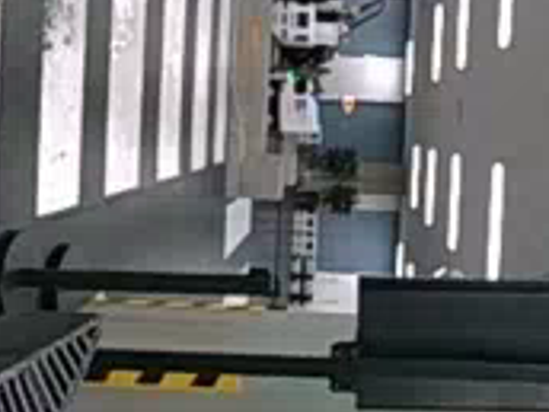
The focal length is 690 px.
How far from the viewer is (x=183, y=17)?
467.9 cm

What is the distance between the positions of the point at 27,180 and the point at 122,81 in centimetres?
110.8

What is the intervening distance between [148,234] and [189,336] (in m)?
1.511

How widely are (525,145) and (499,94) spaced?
1128 millimetres

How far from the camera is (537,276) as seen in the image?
5195 millimetres

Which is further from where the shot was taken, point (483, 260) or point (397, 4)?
point (397, 4)

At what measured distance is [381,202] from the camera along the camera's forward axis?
42.978 ft

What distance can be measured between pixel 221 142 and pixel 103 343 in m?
4.109

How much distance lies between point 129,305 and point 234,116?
4.238m

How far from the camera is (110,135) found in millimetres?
3407

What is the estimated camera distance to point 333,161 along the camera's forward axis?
13.169 meters

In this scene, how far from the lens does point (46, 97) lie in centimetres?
264.2

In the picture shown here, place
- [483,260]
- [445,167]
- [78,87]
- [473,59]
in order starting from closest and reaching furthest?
[78,87]
[483,260]
[473,59]
[445,167]

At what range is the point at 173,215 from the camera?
15.882 ft

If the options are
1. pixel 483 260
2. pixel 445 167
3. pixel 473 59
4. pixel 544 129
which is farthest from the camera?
pixel 445 167

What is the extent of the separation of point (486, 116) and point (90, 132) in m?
5.271

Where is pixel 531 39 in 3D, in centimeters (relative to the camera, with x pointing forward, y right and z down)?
(564.3, 220.5, -142.3)

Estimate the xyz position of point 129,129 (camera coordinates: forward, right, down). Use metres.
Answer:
(3.704, -0.754, -0.410)

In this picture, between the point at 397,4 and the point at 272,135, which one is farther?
the point at 397,4

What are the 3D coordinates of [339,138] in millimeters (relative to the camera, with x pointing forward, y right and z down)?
(13062, 1260, -1287)

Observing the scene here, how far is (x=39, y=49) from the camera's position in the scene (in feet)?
8.345

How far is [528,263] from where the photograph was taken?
5456 millimetres

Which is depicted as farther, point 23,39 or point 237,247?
point 237,247
